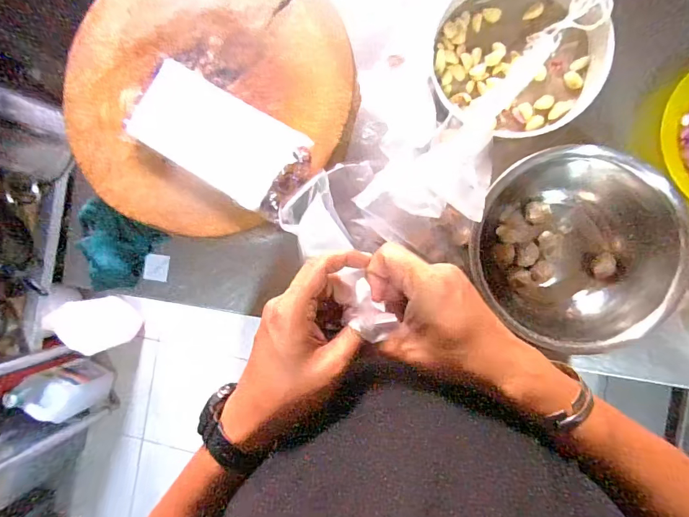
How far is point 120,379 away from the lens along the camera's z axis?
1.54m

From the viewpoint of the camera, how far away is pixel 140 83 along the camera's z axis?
53.3 centimetres

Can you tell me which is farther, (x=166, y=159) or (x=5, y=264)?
(x=5, y=264)

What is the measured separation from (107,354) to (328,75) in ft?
4.53

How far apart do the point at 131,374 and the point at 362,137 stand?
1.46 m

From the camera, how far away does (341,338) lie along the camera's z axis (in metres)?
0.32

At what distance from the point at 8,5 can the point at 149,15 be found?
784 mm

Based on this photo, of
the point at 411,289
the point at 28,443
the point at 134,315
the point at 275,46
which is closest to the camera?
the point at 411,289

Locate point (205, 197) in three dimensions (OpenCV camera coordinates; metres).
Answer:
(-0.180, -0.079, 0.523)

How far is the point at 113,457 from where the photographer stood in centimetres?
158.1

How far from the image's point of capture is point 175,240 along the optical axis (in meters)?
0.62

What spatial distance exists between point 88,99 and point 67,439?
131.7cm

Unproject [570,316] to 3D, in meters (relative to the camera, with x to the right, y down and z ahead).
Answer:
(0.284, 0.072, 0.516)

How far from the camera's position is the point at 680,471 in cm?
31.4

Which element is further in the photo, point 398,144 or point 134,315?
point 134,315

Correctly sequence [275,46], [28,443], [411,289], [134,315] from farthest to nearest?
[134,315] > [28,443] > [275,46] > [411,289]

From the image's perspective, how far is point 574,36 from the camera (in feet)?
1.74

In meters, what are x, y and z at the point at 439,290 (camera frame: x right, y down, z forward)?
(0.069, 0.023, 0.298)

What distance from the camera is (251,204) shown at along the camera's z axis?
0.50 meters

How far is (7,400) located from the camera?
3.869 ft

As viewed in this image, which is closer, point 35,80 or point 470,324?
point 470,324

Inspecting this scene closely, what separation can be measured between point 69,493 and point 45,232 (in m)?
0.93

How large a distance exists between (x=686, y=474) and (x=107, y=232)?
72.6 centimetres
